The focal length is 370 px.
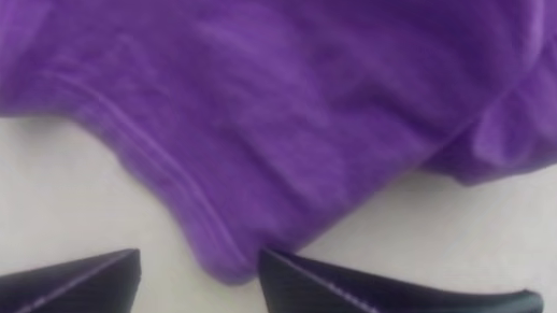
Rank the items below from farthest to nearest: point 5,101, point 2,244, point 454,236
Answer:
point 2,244
point 454,236
point 5,101

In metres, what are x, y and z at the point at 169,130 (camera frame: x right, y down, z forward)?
(-0.036, -0.009, 0.119)

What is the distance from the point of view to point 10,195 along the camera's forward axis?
0.492 ft

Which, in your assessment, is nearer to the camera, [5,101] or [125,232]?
[5,101]

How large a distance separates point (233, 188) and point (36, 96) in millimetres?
80

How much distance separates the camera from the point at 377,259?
5.34 inches

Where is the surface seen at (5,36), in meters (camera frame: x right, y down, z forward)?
(-0.083, -0.039, 0.088)

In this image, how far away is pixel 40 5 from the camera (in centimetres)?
9.6

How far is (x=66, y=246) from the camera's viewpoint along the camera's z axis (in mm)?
152

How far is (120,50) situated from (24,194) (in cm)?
9.7

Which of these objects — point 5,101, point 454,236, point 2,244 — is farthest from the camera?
point 2,244

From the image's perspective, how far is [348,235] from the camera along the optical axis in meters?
0.13

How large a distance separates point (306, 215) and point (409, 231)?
1.97 inches

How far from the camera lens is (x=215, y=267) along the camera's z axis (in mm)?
120

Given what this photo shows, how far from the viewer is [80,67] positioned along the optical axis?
0.371ft

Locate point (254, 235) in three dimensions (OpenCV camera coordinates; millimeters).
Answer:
(-7, 24, 112)

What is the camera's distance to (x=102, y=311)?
7.2 centimetres

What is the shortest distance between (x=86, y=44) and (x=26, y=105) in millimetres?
34

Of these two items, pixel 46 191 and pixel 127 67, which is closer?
pixel 127 67

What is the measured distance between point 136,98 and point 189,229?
4.9cm

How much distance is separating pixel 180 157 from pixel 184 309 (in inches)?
2.97

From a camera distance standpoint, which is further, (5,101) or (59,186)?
(59,186)

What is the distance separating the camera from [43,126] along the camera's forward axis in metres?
0.14
